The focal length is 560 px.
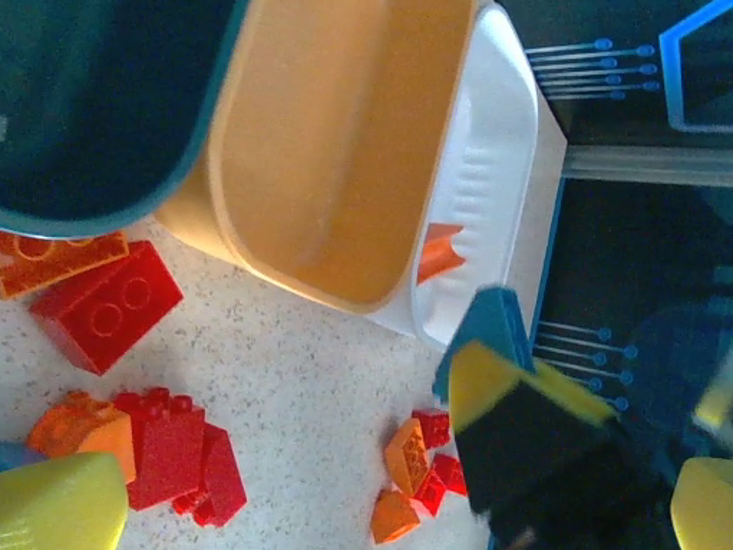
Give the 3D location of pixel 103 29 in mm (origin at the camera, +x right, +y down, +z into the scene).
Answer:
(-101, -95, 218)

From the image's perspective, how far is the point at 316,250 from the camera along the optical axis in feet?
1.126

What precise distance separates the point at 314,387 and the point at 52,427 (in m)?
0.180

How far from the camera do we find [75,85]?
0.213 m

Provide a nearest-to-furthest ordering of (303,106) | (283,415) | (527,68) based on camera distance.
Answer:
(303,106)
(283,415)
(527,68)

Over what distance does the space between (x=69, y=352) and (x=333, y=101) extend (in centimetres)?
20.8

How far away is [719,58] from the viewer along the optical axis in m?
0.550

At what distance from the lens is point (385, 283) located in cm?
31.5

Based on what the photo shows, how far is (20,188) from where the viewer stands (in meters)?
0.190

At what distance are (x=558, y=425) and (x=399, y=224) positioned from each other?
164mm

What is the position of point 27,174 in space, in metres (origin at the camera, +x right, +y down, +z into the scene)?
(-0.118, -0.035, 0.198)

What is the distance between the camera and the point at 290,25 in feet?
1.004

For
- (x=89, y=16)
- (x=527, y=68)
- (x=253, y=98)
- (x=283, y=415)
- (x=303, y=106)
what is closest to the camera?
(x=89, y=16)

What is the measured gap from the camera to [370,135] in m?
0.359

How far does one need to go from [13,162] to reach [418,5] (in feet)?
0.871

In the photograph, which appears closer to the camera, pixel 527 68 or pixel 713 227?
pixel 527 68

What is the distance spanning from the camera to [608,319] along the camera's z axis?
794 millimetres

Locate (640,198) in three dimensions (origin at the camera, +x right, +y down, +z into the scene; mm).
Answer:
(404, -112, 804)

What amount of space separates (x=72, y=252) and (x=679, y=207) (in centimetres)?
79.6

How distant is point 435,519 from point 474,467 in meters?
0.414

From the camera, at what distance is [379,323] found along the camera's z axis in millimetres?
398

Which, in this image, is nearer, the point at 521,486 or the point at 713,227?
the point at 521,486

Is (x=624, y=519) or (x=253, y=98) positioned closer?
(x=624, y=519)
